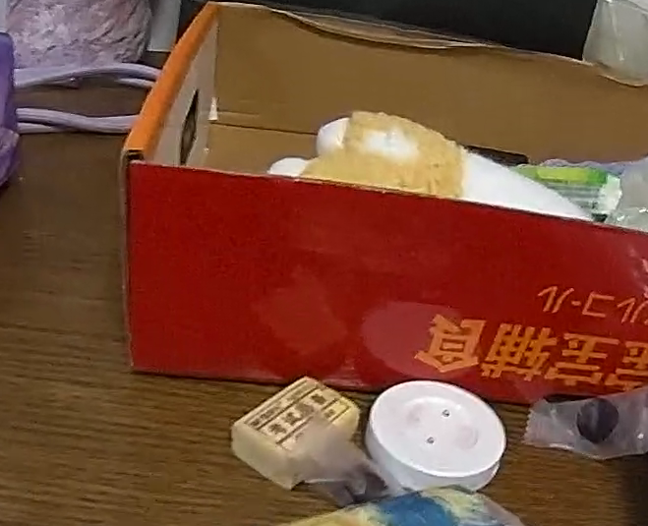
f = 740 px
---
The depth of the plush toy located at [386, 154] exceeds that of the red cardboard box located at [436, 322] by 4 centimetres.
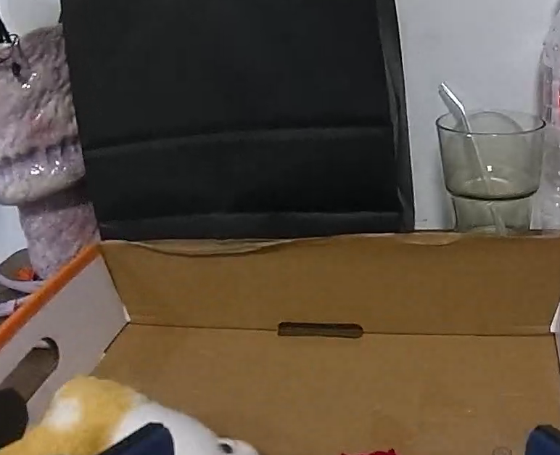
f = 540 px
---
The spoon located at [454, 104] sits 44 centimetres from the camera.
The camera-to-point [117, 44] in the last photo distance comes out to 39 centimetres.
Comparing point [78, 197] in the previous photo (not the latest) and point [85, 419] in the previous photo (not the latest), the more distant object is point [78, 197] in the previous photo (not the latest).
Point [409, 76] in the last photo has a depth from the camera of 44 centimetres.
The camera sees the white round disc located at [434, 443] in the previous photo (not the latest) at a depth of 20 centimetres.
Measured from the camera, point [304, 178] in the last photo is 39 centimetres away.
